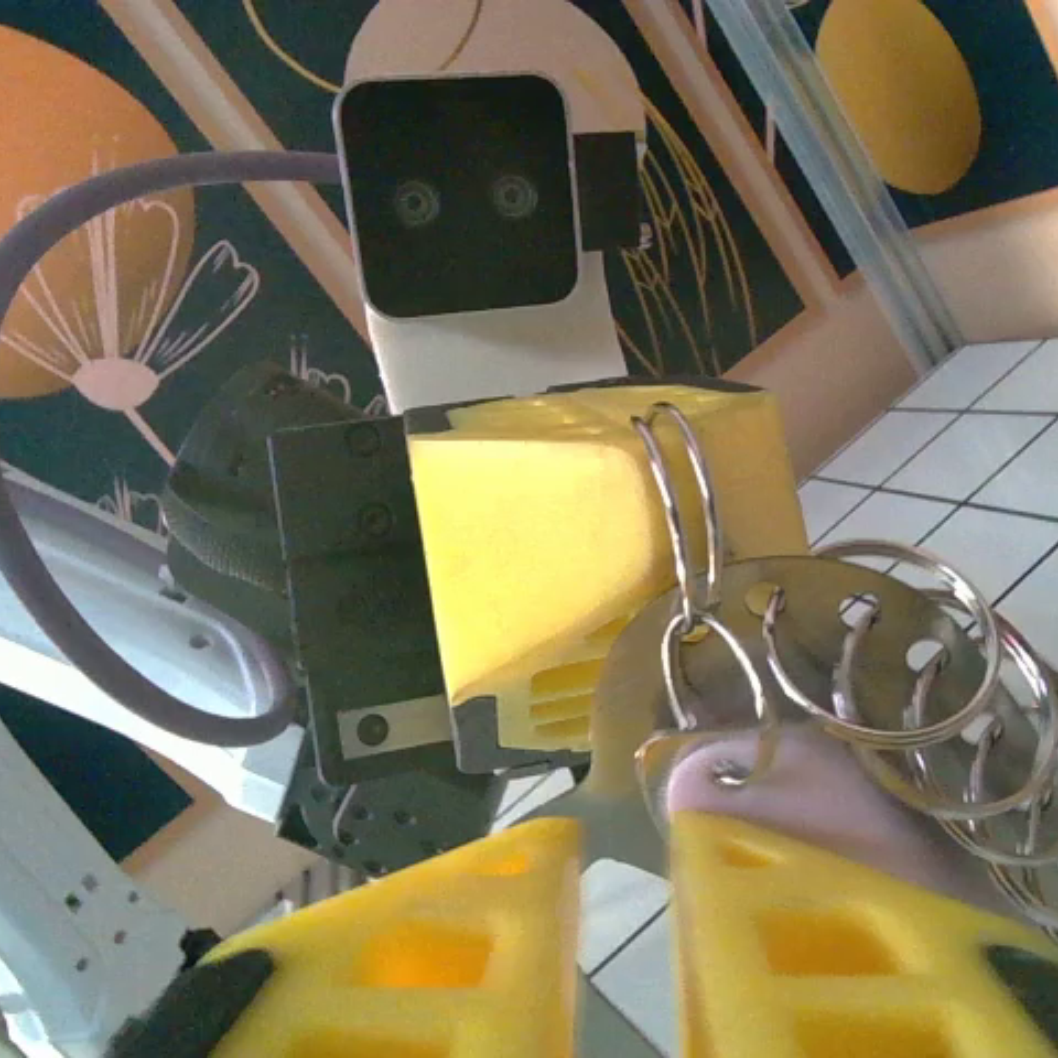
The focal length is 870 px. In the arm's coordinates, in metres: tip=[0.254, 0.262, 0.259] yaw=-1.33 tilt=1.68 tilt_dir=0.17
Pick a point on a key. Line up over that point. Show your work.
Key: at (774, 776)
Going straight down, the gripper lands at: (627, 859)
Gap right in the picture ≈ 0.019 m
Gap up in the picture ≈ -0.004 m
Picture right, in the arm's axes = (cos(yaw), sin(yaw)) = (cos(-1.33), sin(-1.33)) = (0.238, -0.971)
Picture up, in the arm's axes = (-sin(yaw), cos(yaw)) = (0.971, 0.238)
Move = gap right · picture right + gap up · picture up = 0.019 · (0.238, -0.971) + (-0.004) · (0.971, 0.238) = (0.001, -0.019) m
New position = tip + move = (0.254, 0.262) + (0.001, -0.019) = (0.255, 0.243) m
Distance to move = √(0.001² + (-0.019)²) = 0.019 m
Lined up before moving (within 0.02 m)? 0.019 < 0.02, so yes
